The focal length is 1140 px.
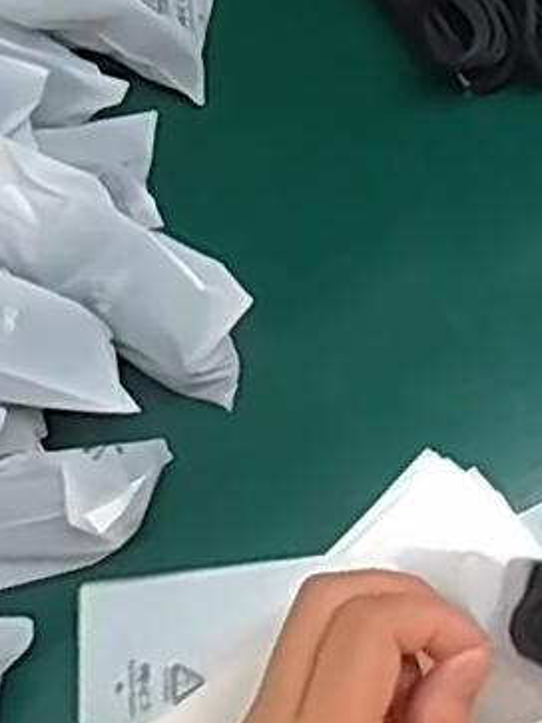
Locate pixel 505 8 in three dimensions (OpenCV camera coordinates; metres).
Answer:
(0.089, -0.135, 0.418)

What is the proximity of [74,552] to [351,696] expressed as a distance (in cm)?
12.1

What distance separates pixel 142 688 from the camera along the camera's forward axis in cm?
39.0

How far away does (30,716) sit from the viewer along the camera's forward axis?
40.6 cm

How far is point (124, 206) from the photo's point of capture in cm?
42.7

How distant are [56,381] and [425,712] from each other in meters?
0.16

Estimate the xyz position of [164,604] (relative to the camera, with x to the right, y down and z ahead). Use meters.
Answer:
(-0.035, 0.080, 0.395)

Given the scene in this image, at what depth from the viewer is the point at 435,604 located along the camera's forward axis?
0.33 metres

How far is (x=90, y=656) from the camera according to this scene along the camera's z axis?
0.40 metres

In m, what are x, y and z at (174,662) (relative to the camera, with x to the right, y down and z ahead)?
(-0.031, 0.098, 0.391)

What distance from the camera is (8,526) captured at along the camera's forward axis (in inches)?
15.61

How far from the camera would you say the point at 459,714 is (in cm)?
33.0

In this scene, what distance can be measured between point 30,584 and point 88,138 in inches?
6.35

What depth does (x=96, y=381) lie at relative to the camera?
393mm

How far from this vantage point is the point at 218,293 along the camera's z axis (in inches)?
15.80
